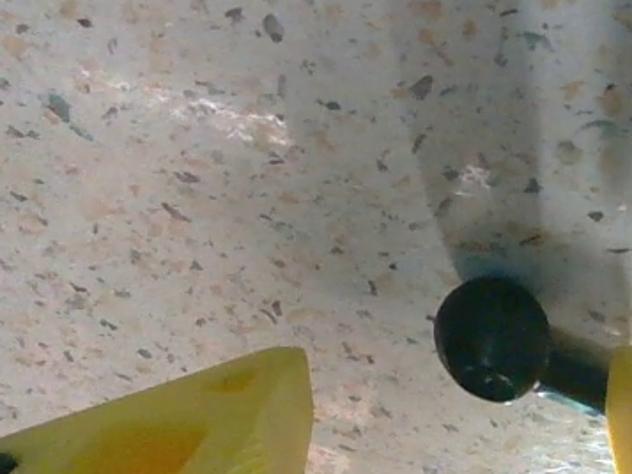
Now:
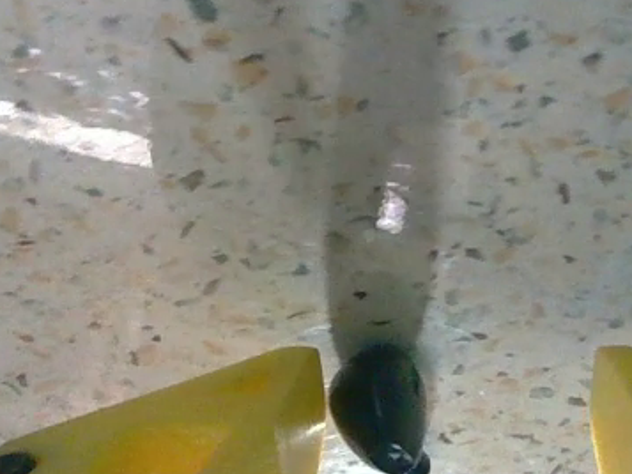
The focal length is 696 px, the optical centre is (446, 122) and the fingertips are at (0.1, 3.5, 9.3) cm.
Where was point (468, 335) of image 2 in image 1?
out of view
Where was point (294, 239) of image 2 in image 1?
[524, 151]
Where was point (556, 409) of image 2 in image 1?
out of view
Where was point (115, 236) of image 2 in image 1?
[353, 152]
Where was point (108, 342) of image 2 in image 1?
[349, 269]
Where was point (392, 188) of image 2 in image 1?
[625, 85]
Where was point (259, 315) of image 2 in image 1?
[491, 240]
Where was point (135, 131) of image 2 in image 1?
[367, 38]
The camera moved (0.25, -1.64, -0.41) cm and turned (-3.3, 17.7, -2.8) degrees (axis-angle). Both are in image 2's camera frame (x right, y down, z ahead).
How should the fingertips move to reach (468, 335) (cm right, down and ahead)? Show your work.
In image 1: out of view, so can't triangulate
Depth ≈ 10.0 cm
Right of the camera = (x − centre x) × depth ÷ focal length = (468 − 446) × 10.0 ÷ 696 = 0.3 cm
Down from the camera = (y − centre y) × depth ÷ focal length = (335 − 122) × 10.0 ÷ 696 = 3.1 cm
From the fingertips = (right, down, depth) − fingertips = (0.3, 3.1, 10.0) − (0.1, 3.5, 9.3) = (0.2, -0.4, 0.7) cm
Is that point where the fingertips would close? maybe
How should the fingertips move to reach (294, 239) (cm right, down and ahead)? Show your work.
In image 1: (524, 151)
Lens distortion: small
With the camera's turn undone = (524, 151) rotated by (3.3, -17.7, 2.8) degrees = (306, 109)
Disparity in y = 109 − 239 = -130 px
Pixels from centre = 109 − 122 = -13 px
Depth = (focal length × move down − pixels from centre × move ahead) ÷ disparity = (696 × (-1.64) − (-13) × (-0.41)) ÷ (-130) = (-1141.44 − 5.33) ÷ (-130) = -1146.77 ÷ (-130) = 8.8 cm
Right of the camera = (x − centre x) × depth ÷ focal length = (294 − 446) × 8.8 ÷ 696 = -1.9 cm
Down from the camera = (y − centre y) × depth ÷ focal length = (239 − 122) × 8.8 ÷ 696 = 1.5 cm
From the fingertips = (right, down, depth) − fingertips = (-1.9, 1.5, 8.8) − (0.1, 3.5, 9.3) = (-2.0, -2.0, -0.5) cm
Is that point where the fingertips would close? no
